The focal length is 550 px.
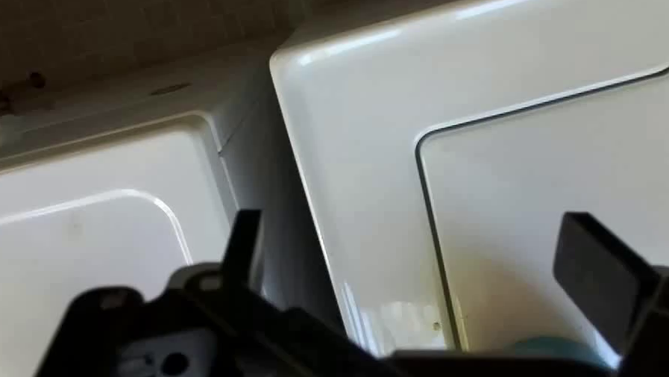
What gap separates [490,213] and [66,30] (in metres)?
1.196

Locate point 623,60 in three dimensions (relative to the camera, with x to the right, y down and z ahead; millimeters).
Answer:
(191, -85, 371)

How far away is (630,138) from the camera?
38.8 centimetres

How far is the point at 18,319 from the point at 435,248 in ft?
1.128

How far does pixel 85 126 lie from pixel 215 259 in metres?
0.175

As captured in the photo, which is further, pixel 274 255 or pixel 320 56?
pixel 274 255

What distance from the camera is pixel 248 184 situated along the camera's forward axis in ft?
1.562

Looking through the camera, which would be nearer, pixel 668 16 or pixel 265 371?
pixel 265 371

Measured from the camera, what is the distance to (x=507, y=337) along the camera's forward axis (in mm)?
443

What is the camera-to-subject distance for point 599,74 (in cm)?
37.5

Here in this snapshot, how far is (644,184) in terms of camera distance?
0.398 metres

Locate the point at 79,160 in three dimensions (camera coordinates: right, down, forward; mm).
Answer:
(-187, -20, 392)

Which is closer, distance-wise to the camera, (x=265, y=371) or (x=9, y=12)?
(x=265, y=371)

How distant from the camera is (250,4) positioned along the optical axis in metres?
1.228

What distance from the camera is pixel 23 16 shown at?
1241 millimetres

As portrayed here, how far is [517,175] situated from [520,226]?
0.040 metres

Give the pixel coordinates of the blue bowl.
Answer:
(556, 346)

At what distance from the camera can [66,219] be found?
408 mm
